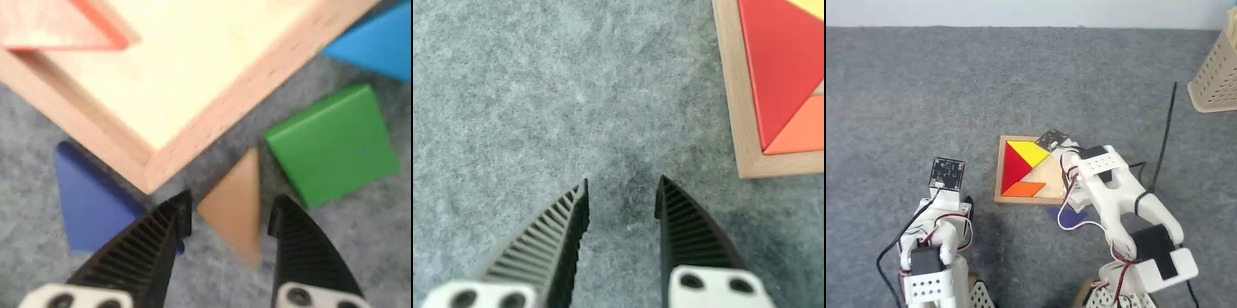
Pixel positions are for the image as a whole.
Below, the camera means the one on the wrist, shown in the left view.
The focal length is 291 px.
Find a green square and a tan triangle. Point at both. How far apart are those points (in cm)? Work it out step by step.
Green square: pixel (333, 150), depth ≈ 9.6 cm
Tan triangle: pixel (234, 206), depth ≈ 10.7 cm
Gap in the image plane ≈ 3.7 cm
Depth gap = 10.7 − 9.6 = 1.1 cm
Distance = √(gap in the image plane² + depth gap²) = √(3.7² + 1.1²) = 3.9 cm
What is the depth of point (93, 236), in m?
0.125
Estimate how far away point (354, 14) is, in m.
0.075
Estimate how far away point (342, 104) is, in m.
0.089
